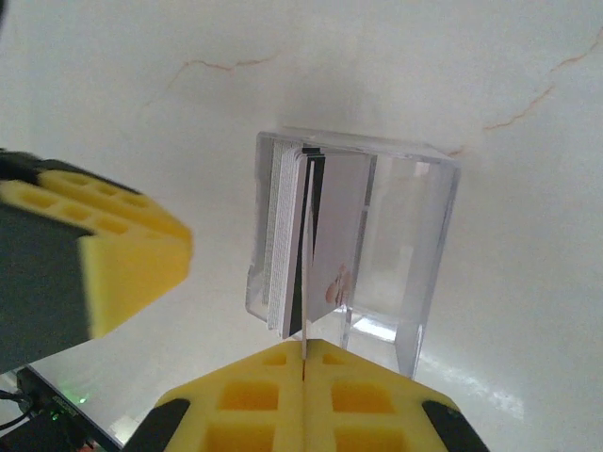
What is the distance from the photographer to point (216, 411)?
0.060 m

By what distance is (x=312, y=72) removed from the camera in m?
0.213

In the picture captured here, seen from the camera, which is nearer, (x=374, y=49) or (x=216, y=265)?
(x=374, y=49)

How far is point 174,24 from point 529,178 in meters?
0.241

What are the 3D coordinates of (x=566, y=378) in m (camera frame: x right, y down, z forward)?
(0.132, 0.075, 0.182)

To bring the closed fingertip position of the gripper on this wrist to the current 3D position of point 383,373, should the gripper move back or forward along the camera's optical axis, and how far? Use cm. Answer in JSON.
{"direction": "back", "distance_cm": 2.1}

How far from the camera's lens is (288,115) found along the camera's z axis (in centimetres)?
22.7

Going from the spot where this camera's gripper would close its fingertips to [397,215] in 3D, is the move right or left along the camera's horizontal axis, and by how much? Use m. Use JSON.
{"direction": "right", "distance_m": 0.053}

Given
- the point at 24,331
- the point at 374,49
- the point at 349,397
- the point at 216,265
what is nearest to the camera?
the point at 349,397

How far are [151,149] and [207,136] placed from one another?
2.37 inches

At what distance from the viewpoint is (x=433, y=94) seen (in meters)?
0.185

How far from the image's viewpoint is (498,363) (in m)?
0.196

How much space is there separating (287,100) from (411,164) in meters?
0.084

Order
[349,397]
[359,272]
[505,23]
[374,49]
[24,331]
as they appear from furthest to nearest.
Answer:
[359,272], [374,49], [505,23], [24,331], [349,397]

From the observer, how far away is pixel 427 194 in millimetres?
196

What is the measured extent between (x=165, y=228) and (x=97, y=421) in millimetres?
402

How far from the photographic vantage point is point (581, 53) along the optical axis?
0.154 metres

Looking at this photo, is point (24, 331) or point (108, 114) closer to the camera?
point (24, 331)

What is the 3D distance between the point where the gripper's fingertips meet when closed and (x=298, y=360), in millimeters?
16

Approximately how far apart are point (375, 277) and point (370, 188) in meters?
0.052

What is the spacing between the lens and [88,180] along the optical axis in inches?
6.05

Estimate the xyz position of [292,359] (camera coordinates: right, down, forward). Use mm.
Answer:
(-2, 29, 79)

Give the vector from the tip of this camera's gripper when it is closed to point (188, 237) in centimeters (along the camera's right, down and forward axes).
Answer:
(-4.7, -2.9, 5.8)

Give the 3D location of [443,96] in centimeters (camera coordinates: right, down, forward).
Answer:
(7.1, -6.4, 18.3)

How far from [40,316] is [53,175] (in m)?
0.058

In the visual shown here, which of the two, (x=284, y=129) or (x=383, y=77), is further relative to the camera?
(x=284, y=129)

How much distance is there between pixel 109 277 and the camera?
0.380ft
